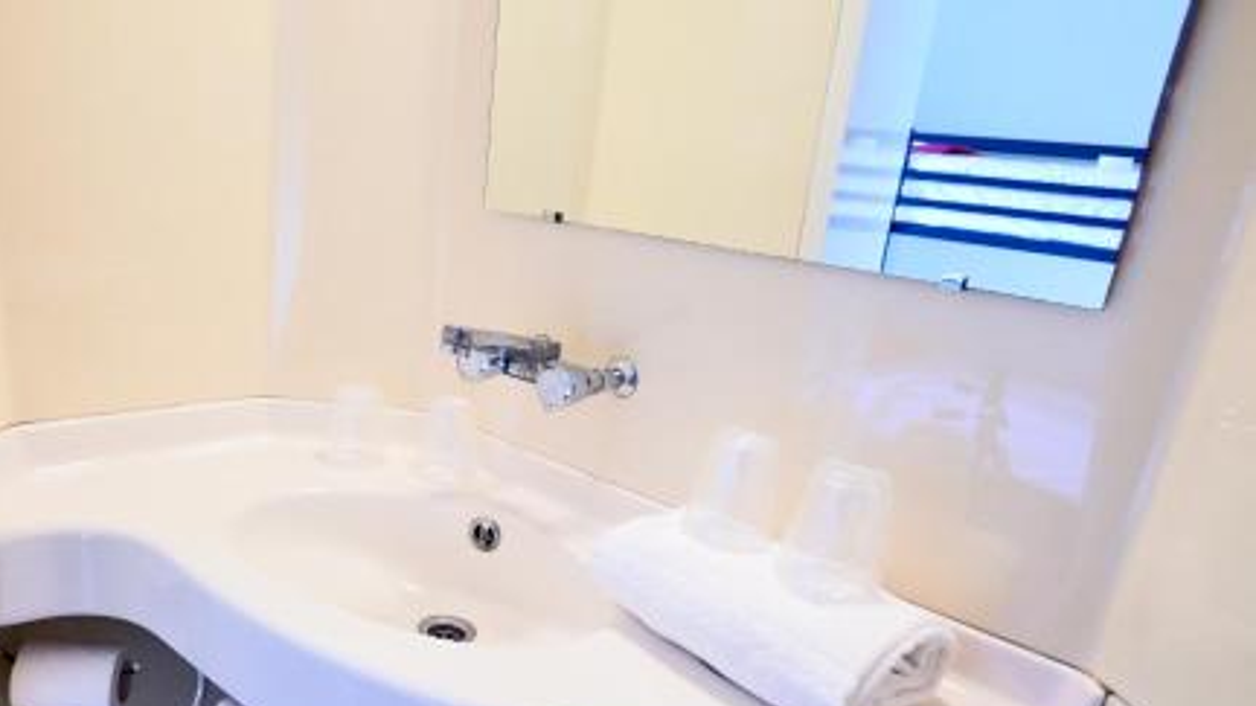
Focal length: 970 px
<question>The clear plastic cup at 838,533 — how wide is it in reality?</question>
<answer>6.7cm</answer>
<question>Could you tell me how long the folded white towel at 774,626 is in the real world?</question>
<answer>22.8cm</answer>
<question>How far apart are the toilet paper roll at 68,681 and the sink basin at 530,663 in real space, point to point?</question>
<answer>43.5cm</answer>
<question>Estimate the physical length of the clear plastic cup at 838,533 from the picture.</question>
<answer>9.8cm</answer>
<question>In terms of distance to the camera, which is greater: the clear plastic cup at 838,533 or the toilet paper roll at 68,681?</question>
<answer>The toilet paper roll</answer>
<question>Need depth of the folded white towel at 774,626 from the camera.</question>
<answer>60.5cm</answer>
